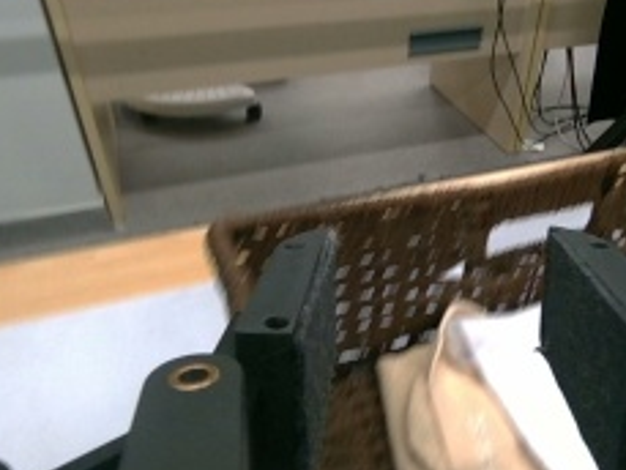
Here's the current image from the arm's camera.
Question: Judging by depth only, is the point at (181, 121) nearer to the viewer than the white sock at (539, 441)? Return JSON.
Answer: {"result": false}

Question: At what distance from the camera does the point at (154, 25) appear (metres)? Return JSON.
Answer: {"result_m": 1.340}

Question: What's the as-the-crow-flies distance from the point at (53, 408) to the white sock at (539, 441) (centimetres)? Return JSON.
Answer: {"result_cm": 26.4}

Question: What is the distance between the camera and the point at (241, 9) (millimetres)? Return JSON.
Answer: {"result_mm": 1367}

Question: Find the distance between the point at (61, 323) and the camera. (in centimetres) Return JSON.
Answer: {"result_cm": 40.1}

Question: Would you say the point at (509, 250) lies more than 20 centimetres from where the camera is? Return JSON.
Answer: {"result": true}

